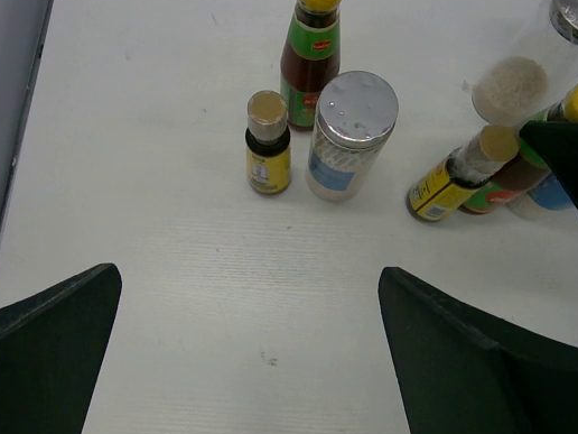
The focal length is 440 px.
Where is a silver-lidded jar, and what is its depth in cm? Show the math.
Pixel: (352, 138)
Opposite edges: (315, 123), (380, 149)
Size in the image = sqrt((380 - 315)**2 + (149 - 123)**2) = 70 px
True size ~ 5.1 cm
Depth = focal length * true size / size in the image = 440 * 5.1 / 70 = 32.1 cm
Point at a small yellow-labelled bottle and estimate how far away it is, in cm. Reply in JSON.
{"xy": [268, 149], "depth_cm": 34.3}
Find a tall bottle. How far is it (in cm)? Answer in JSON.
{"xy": [313, 48], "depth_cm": 33.1}
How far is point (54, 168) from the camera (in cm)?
46.0
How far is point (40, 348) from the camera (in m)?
0.098
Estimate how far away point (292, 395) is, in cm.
40.2
